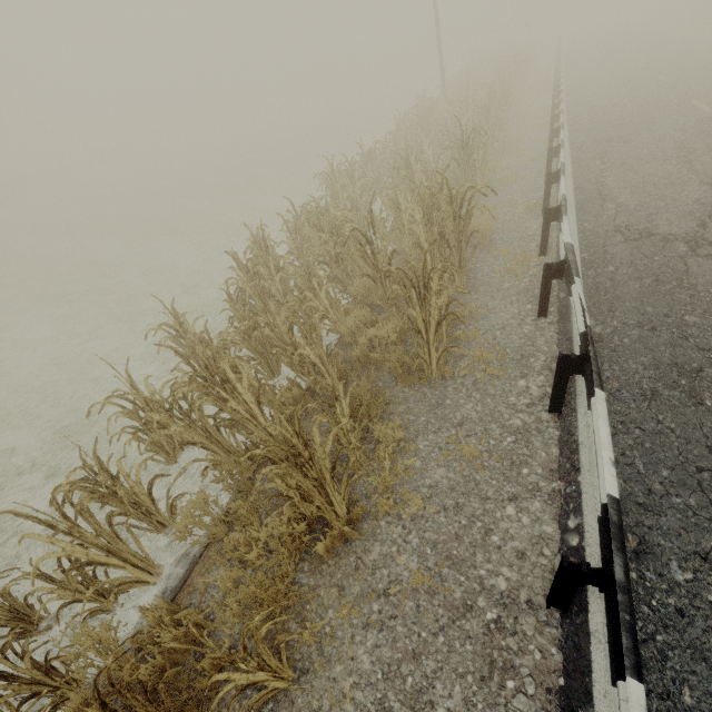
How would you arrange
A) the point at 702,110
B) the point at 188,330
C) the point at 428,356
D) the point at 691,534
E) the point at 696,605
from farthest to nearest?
the point at 702,110 > the point at 188,330 > the point at 428,356 > the point at 691,534 > the point at 696,605

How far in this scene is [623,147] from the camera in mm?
9805

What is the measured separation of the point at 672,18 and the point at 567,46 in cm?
940

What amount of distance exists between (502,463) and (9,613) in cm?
529

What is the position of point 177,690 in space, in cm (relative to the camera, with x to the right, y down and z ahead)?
(-148, 278, 296)

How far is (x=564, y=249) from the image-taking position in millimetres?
5312

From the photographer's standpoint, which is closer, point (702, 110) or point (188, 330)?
point (188, 330)

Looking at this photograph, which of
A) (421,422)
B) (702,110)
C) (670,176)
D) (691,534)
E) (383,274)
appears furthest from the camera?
(702,110)

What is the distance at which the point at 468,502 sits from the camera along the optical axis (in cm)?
360

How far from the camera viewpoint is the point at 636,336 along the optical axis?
4531 mm

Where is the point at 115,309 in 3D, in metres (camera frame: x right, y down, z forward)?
(-7.55, -1.45, 11.16)

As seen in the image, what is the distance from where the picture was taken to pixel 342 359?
5645 millimetres

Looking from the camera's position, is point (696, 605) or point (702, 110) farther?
point (702, 110)

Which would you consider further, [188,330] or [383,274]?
[188,330]

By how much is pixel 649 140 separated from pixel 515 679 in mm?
12834

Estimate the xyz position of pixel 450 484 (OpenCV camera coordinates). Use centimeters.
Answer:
(100, 137, 379)

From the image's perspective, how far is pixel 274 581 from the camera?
313 centimetres

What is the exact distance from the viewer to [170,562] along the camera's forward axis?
425cm

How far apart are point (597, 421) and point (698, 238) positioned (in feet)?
16.7

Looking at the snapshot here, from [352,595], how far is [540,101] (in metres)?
22.8

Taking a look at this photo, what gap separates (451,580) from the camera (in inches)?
123
